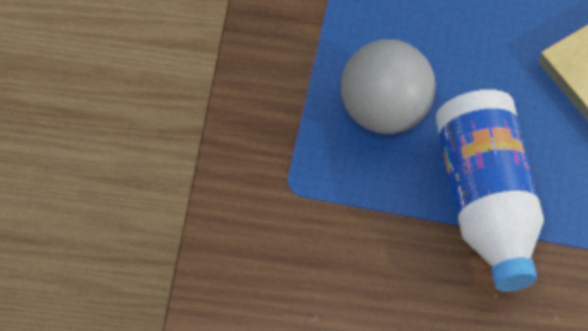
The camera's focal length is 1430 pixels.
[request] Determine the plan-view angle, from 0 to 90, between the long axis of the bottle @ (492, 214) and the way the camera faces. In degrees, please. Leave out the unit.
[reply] 10
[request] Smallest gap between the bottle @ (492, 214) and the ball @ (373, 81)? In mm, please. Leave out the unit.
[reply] 6
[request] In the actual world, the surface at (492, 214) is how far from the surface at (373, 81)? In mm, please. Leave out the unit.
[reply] 132
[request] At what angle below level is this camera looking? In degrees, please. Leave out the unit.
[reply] 63
